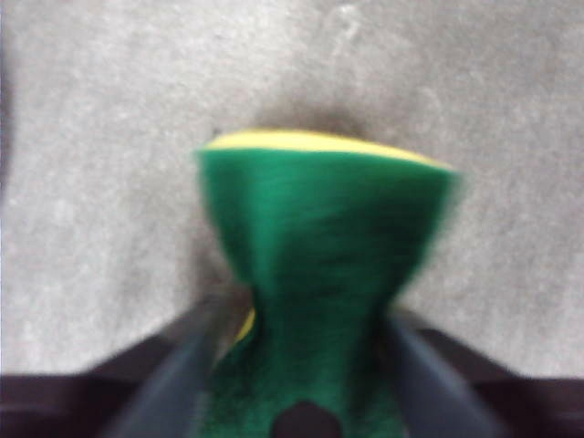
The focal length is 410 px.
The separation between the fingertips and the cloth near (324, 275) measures 2.2 centimeters.
